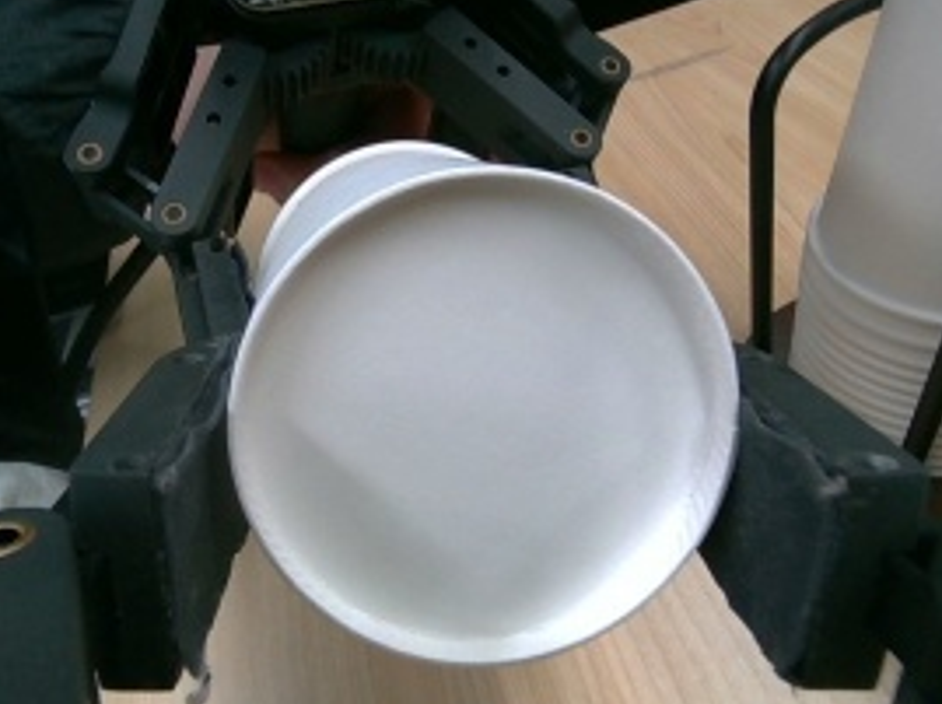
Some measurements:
Not the length, the width: how wide is the cup @ column 485, row 394?
I'd put it at 0.053 m.
how far away is the cup @ column 485, row 394 from the camera in this shot
Roughly 0.083 m from the viewpoint.
